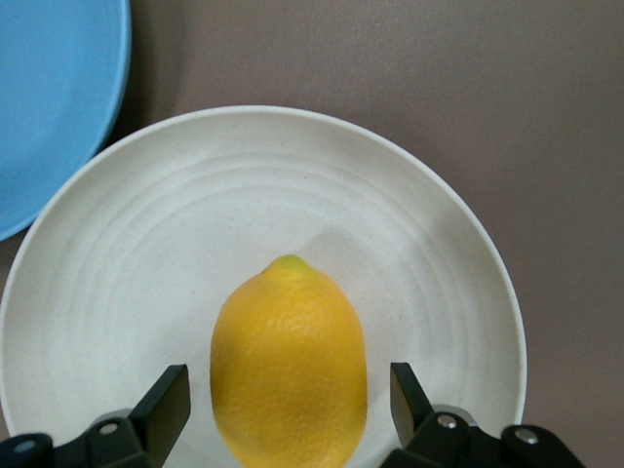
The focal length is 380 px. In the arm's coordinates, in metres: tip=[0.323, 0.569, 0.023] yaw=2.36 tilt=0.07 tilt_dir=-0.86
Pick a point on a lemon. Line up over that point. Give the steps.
Lemon: at (289, 366)
Going straight down, the gripper lands at: (289, 372)
Gap right in the picture ≈ 0.005 m
Gap up in the picture ≈ 0.019 m
Picture right, in the arm's axes = (cos(yaw), sin(yaw)) = (cos(2.36), sin(2.36)) = (-0.710, 0.704)
Picture up, in the arm's axes = (-sin(yaw), cos(yaw)) = (-0.704, -0.710)
Move = gap right × picture right + gap up × picture up = 0.005 × (-0.710, 0.704) + 0.019 × (-0.704, -0.710) = (-0.017, -0.010) m
Goal = tip + move = (0.323, 0.569) + (-0.017, -0.010) = (0.306, 0.559) m
Length of the move = √((-0.017)² + (-0.010)²) = 0.01972 m
Lined up to begin with (within 0.02 m)? 0.01972 < 0.02, so yes
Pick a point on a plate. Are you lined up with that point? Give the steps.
Plate: at (410, 225)
Going straight down, the gripper lands at: (289, 372)
Gap right in the picture ≈ 0.053 m
Gap up in the picture ≈ 0.063 m
Picture right, in the arm's axes = (cos(yaw), sin(yaw)) = (cos(2.36), sin(2.36)) = (-0.710, 0.704)
Picture up, in the arm's axes = (-sin(yaw), cos(yaw)) = (-0.704, -0.710)
Move = gap right × picture right + gap up × picture up = 0.053 × (-0.710, 0.704) + 0.063 × (-0.704, -0.710) = (-0.082, -0.007) m
Goal = tip + move = (0.323, 0.569) + (-0.082, -0.007) = (0.241, 0.562) m
Length of the move = √((-0.082)² + (-0.007)²) = 0.082 m
Lined up (within 0.02 m)? 0.082 ≥ 0.02, so no
